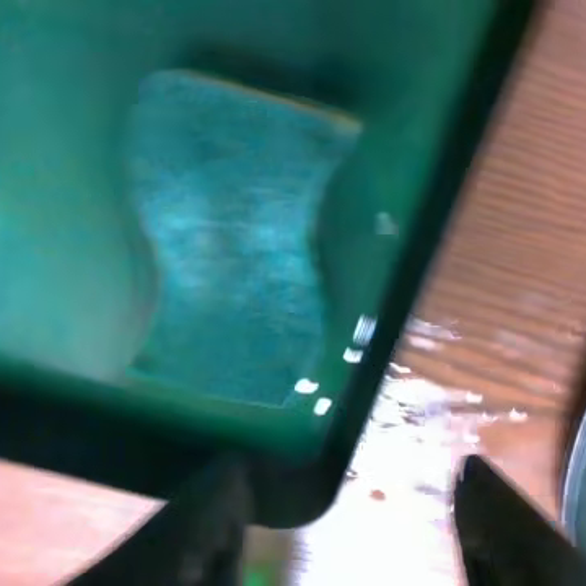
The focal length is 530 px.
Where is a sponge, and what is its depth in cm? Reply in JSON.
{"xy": [240, 152], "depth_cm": 17.5}
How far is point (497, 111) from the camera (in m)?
0.197
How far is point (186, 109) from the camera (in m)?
0.170
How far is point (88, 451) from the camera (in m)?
0.221
